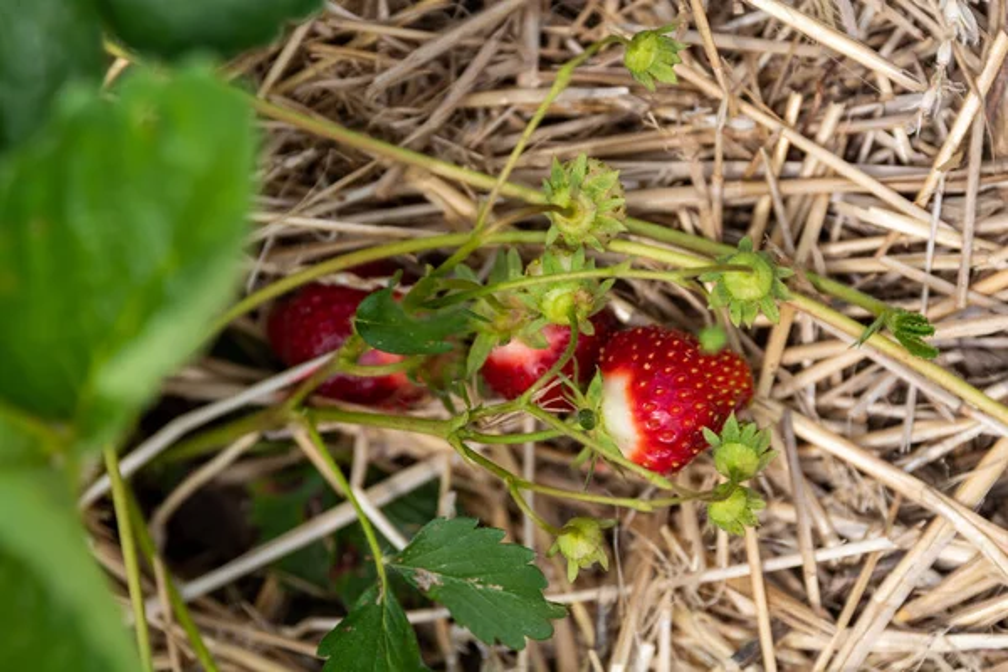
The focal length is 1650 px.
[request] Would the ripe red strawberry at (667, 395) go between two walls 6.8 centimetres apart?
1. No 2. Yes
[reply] 2.
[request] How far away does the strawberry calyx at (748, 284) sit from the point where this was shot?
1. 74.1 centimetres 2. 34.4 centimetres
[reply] 2.
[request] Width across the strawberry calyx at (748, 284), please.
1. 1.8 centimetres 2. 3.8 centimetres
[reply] 1.
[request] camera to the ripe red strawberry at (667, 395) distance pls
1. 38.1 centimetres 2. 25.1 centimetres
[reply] 1.
